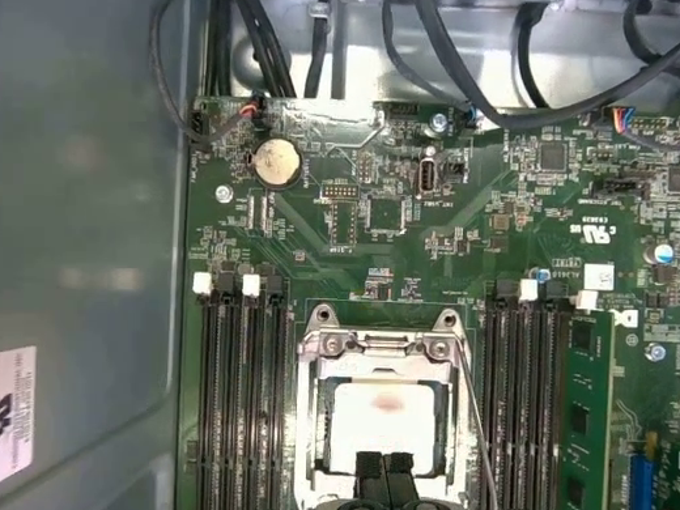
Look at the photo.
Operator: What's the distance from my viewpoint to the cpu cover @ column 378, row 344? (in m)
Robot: 0.222 meters
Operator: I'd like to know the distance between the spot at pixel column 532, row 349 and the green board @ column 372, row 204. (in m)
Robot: 0.095 meters
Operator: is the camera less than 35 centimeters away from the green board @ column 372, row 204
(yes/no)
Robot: yes
